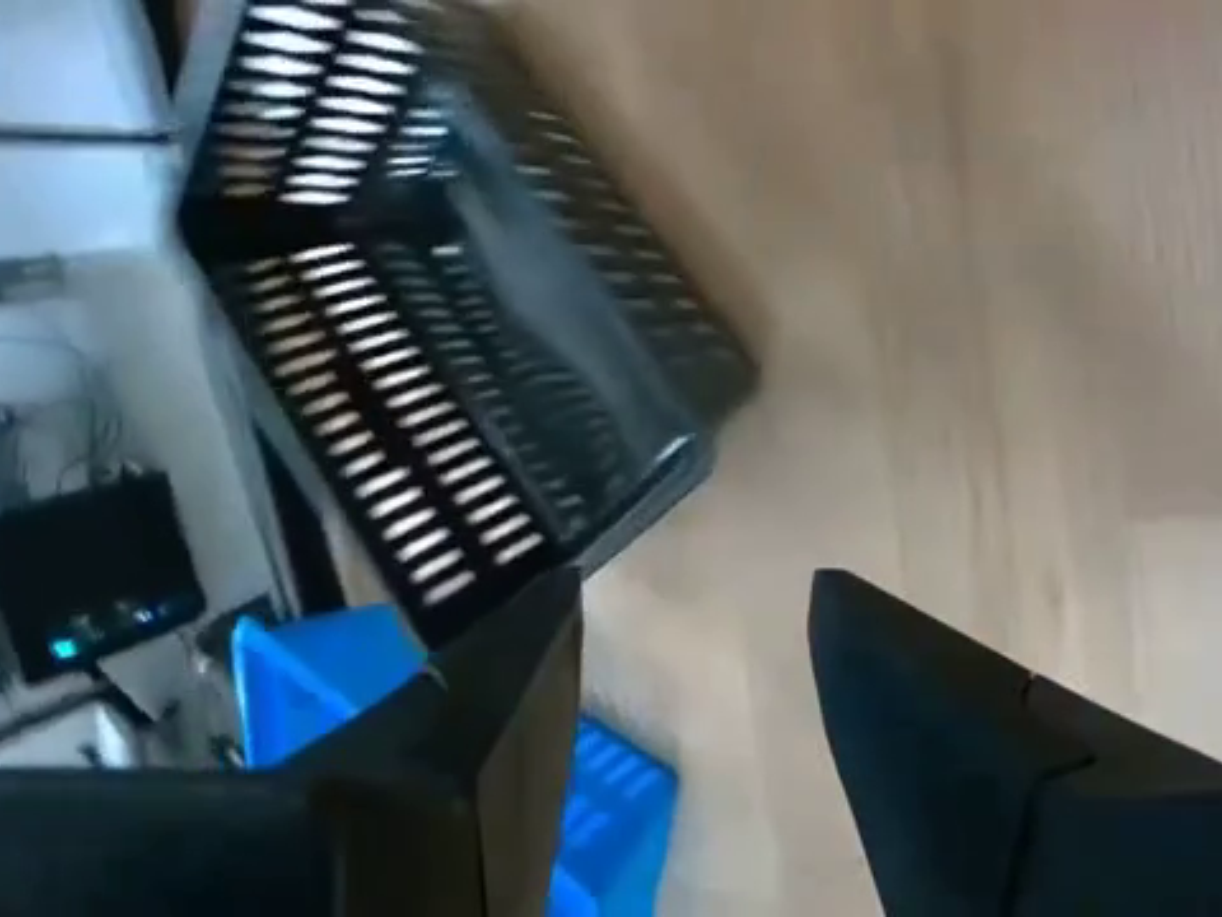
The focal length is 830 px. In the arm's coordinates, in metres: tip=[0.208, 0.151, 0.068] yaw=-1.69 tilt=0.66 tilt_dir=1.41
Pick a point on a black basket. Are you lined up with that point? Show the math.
Black basket: pixel (505, 370)
Spot straight below the gripper: (936, 454)
Gap right in the picture ≈ -0.125 m
Gap up in the picture ≈ 0.002 m
Picture right, in the arm's axes = (cos(yaw), sin(yaw)) = (cos(-1.69), sin(-1.69)) = (-0.119, -0.993)
Picture up, in the arm's axes = (-sin(yaw), cos(yaw)) = (0.993, -0.119)
Move = gap right × picture right + gap up × picture up = -0.125 × (-0.119, -0.993) + 0.002 × (0.993, -0.119) = (0.017, 0.124) m
Goal = tip + move = (0.208, 0.151) + (0.017, 0.124) = (0.225, 0.275) m
Distance to move = √(0.017² + 0.124²) = 0.125 m
Lined up (within 0.02 m)? 0.125 ≥ 0.02, so no
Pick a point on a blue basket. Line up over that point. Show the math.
Blue basket: pixel (329, 663)
Spot straight below the gripper: (936, 454)
Gap right in the picture ≈ -0.164 m
Gap up in the picture ≈ -0.088 m
Picture right, in the arm's axes = (cos(yaw), sin(yaw)) = (cos(-1.69), sin(-1.69)) = (-0.119, -0.993)
Picture up, in the arm's axes = (-sin(yaw), cos(yaw)) = (0.993, -0.119)
Move = gap right × picture right + gap up × picture up = -0.164 × (-0.119, -0.993) + (-0.088) × (0.993, -0.119) = (-0.068, 0.173) m
Goal = tip + move = (0.208, 0.151) + (-0.068, 0.173) = (0.140, 0.324) m
Distance to move = √((-0.068)² + 0.173²) = 0.186 m
Lined up already (within 0.02 m)? 0.186 ≥ 0.02, so no
